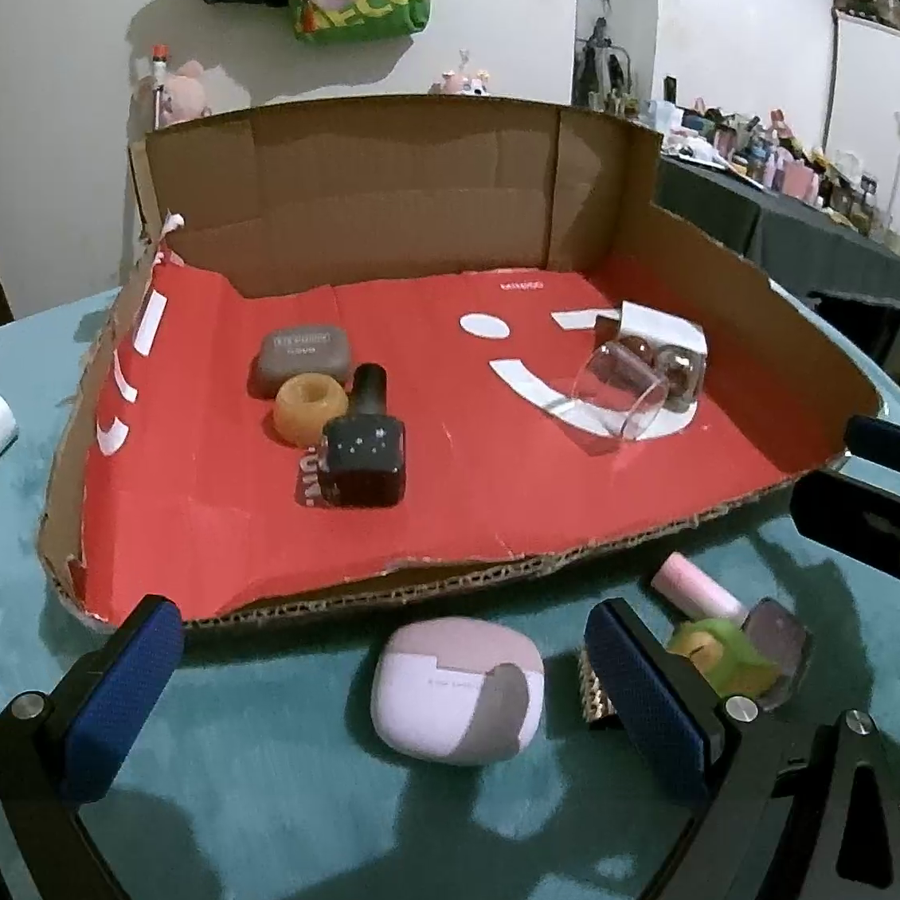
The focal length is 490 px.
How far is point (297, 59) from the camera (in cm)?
91.2
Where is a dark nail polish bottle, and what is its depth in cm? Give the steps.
Pixel: (363, 451)
Endpoints: (322, 435), (405, 435)
Span in the image = 405 - 322 = 83 px
True span ≈ 3.3 cm
Distance from the camera = focal length · true span / span in the image = 490 · 3.3 / 83 = 19.5 cm
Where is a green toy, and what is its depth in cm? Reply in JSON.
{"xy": [716, 659], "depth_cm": 11.4}
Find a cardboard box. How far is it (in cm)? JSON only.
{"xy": [385, 193], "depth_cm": 30.1}
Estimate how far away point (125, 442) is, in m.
0.187
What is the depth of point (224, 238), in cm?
29.8
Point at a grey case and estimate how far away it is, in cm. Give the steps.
Pixel: (303, 356)
Endpoints: (253, 366), (350, 348)
Span in the image = √((350 - 253)² + (366 - 348)²) = 99 px
True span ≈ 5.1 cm
Distance from the camera = focal length · true span / span in the image = 490 · 5.1 / 99 = 25.2 cm
